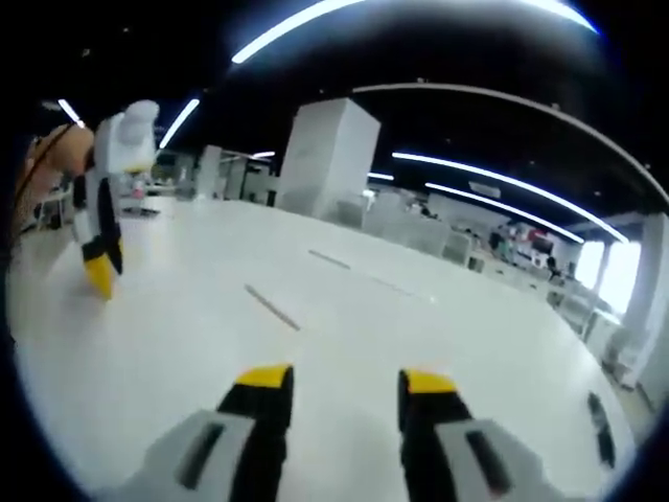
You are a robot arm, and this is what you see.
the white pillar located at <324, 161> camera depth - 286 cm.
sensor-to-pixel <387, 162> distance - 453 cm.
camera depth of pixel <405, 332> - 26 cm.
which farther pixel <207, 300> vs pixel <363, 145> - Pixel <363, 145>.
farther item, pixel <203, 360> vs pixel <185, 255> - Pixel <185, 255>.
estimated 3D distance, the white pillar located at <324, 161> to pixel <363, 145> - 82 cm.
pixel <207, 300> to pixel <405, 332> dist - 24 cm.
